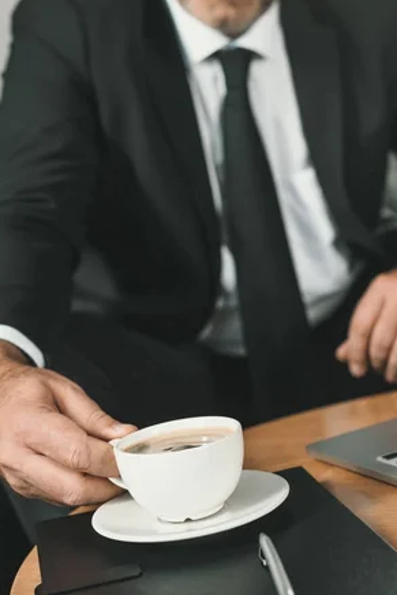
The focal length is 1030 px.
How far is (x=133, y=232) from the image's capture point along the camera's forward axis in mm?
1494

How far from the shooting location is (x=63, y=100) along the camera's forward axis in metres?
1.38

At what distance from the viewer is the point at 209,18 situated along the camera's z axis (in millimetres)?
1464

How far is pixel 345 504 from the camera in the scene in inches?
31.1

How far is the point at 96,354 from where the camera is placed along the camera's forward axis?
4.26 feet

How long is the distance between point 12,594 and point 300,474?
0.75 ft

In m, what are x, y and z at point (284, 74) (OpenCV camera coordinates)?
(0.13, -0.34, 1.58)

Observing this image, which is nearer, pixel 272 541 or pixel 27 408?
pixel 272 541

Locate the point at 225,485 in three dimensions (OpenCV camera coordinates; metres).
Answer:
(0.02, 0.12, 0.69)

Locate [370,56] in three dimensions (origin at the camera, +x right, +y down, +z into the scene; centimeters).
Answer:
(27, -38, 161)

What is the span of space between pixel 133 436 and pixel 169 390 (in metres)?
0.63

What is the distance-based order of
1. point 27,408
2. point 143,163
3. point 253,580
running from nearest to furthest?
1. point 253,580
2. point 27,408
3. point 143,163

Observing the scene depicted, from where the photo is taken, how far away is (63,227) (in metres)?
1.31

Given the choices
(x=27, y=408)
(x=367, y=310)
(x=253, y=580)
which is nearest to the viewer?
(x=253, y=580)

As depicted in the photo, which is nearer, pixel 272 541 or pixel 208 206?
pixel 272 541

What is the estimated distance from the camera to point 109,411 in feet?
3.85

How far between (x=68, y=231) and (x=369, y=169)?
0.53 m

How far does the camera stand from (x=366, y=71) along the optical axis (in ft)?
5.25

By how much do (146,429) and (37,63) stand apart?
81 centimetres

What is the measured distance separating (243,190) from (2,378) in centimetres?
64

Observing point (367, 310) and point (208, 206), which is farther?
point (208, 206)

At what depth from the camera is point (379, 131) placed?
1.59 meters

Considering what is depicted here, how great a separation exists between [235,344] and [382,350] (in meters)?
0.46
